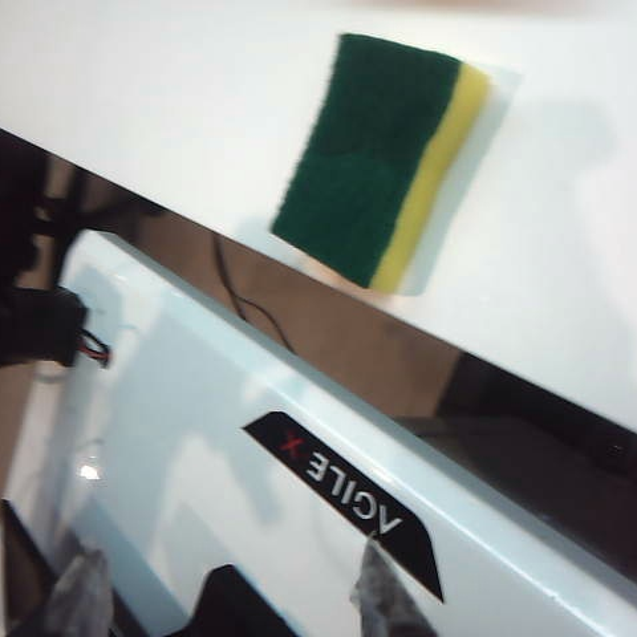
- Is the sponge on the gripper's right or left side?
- Right.
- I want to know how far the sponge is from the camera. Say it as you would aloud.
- Two hundred sixty-seven millimetres.
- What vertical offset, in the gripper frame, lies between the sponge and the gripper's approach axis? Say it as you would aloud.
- Up one millimetre.
